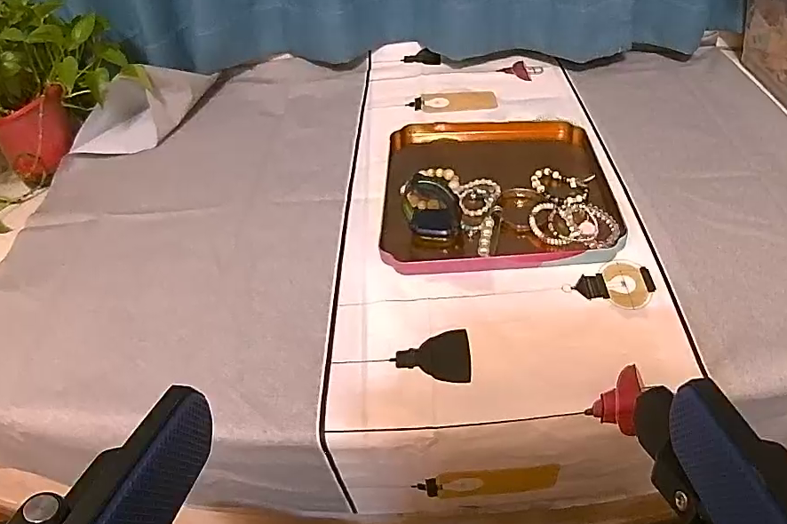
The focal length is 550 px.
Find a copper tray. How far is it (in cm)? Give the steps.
Position in the image: (504, 152)
Opposite edges: (385, 199), (610, 189)
Apparent size = √((610 - 385)² + (199 - 189)²) = 225 px
Real size ≈ 26.2 cm
Distance = focal length × real size / apparent size = 550 × 26.2 / 225 = 64.0 cm
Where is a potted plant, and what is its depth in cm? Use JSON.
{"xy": [16, 72], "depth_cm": 59.9}
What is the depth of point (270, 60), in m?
0.942
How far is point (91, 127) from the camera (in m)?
0.740
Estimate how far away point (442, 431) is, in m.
0.411
